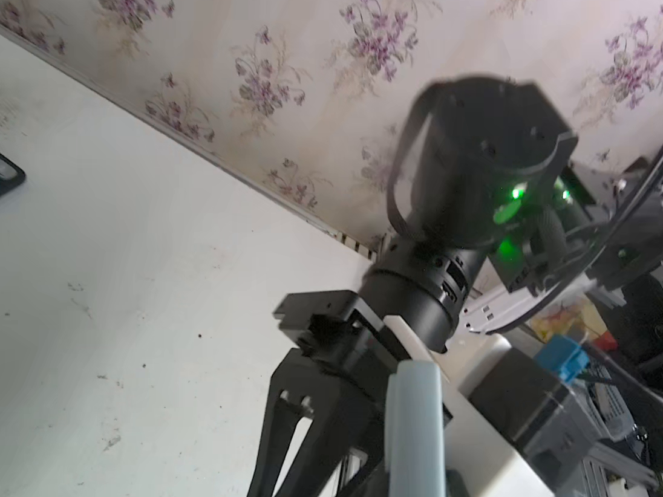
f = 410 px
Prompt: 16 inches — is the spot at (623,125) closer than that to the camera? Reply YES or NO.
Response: NO

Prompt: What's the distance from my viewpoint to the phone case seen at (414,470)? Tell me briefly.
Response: The range from the camera to the phone case seen at (414,470) is 70 millimeters.

